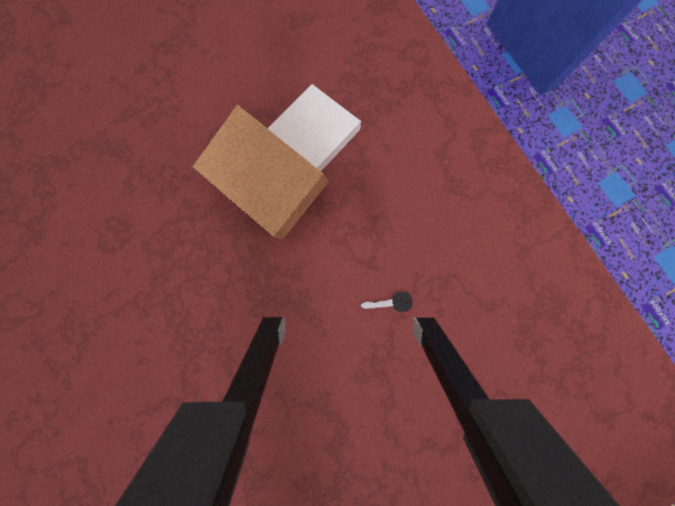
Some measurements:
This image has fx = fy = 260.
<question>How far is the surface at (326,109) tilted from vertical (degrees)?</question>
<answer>90</answer>
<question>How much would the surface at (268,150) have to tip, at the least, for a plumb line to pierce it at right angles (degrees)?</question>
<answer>13</answer>
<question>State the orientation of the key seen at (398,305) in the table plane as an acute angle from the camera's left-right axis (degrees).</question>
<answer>5</answer>
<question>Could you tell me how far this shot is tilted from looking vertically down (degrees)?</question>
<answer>12</answer>
